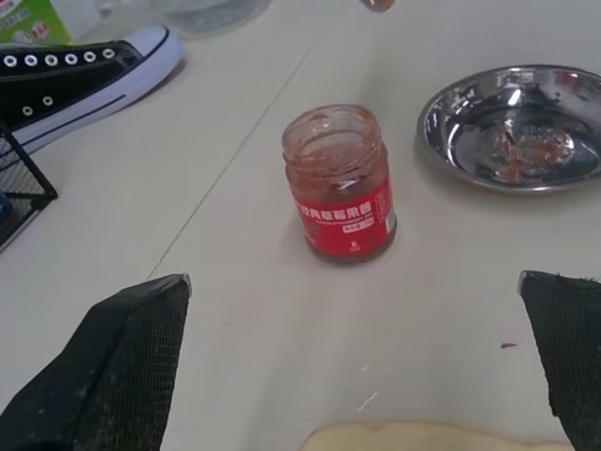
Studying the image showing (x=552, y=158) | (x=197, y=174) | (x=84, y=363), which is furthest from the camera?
(x=197, y=174)

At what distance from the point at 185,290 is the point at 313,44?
1.553 feet

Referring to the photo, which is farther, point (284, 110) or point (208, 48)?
point (208, 48)

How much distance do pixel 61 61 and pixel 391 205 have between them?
1.263 feet

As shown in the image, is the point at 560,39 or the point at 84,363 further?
the point at 560,39

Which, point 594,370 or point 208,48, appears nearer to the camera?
point 594,370

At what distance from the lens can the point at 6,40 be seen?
1.711 ft

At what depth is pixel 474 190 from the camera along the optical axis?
1.018ft

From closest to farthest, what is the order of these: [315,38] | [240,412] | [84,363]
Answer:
[84,363] → [240,412] → [315,38]

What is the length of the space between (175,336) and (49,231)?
0.34 metres

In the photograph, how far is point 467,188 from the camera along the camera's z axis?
1.026 feet

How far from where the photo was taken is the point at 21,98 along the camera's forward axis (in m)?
0.47

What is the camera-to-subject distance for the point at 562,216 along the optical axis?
278 mm

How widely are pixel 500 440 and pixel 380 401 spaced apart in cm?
5.6

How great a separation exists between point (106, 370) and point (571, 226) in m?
0.28

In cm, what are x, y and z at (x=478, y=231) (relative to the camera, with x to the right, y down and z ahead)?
(10.6, 0.4, 28.5)

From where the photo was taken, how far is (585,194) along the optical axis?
28.6 cm

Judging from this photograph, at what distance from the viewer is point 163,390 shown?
0.08 m

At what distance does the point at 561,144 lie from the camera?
31.5cm

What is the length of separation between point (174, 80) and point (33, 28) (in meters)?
0.17

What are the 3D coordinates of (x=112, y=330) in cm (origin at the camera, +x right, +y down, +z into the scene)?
(-2.7, 1.5, 7.0)

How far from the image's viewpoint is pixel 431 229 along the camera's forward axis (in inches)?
11.63

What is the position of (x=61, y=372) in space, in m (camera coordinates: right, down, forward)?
(-0.031, 0.019, 0.063)
